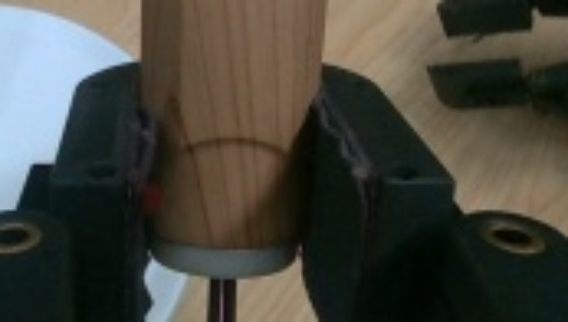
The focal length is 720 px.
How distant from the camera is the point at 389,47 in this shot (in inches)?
15.18

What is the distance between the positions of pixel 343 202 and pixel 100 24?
11.64 inches

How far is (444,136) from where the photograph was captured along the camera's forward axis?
363mm

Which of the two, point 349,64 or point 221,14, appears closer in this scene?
point 221,14

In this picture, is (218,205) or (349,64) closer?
(218,205)

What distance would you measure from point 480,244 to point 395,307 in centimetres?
1.3

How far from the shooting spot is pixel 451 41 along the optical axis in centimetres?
39.6

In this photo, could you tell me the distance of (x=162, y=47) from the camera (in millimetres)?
91

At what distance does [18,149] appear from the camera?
298 millimetres

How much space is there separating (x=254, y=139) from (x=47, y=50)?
0.26 meters

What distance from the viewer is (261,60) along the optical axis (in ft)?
0.30

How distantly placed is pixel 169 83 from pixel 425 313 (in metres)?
0.04

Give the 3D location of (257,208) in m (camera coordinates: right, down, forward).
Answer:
(-0.004, 0.006, 0.097)

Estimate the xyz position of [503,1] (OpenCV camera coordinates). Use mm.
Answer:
(101, -76, 353)

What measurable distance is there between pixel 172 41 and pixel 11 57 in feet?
0.85

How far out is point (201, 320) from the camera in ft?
0.95

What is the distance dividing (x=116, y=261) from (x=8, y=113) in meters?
0.25

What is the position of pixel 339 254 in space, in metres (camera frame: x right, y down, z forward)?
(0.006, 0.011, 0.088)

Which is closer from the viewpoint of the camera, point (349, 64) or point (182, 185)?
point (182, 185)

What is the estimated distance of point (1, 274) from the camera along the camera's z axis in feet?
0.21

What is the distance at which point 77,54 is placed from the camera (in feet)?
1.08
